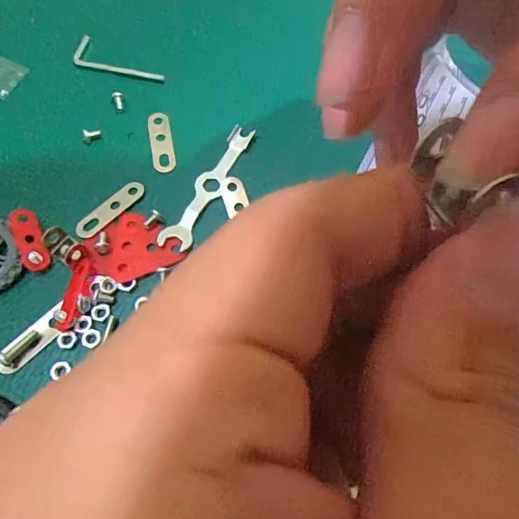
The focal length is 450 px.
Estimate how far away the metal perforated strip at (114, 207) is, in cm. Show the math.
Edge pixels: (77, 236), (142, 184)
True size parallel to the image plane: about 3.5 cm
Apparent size = sqrt((142 - 77)^2 + (236 - 184)^2) = 83 px
Depth = focal length * true size / apparent size = 450 * 3.5 / 83 = 19.0 cm
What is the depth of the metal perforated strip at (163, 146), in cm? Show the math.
Edge pixels: (157, 112), (165, 173)
True size parallel to the image plane: about 2.8 cm
Apparent size = sqrt((165 - 157)^2 + (173 - 112)^2) = 62 px
Depth = focal length * true size / apparent size = 450 * 2.8 / 62 = 20.3 cm
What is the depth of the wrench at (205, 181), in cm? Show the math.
Edge pixels: (240, 128), (161, 246)
True size parallel to the image plane: about 6.2 cm
Apparent size = sqrt((240 - 161)^2 + (246 - 128)^2) = 142 px
Depth = focal length * true size / apparent size = 450 * 6.2 / 142 = 19.6 cm
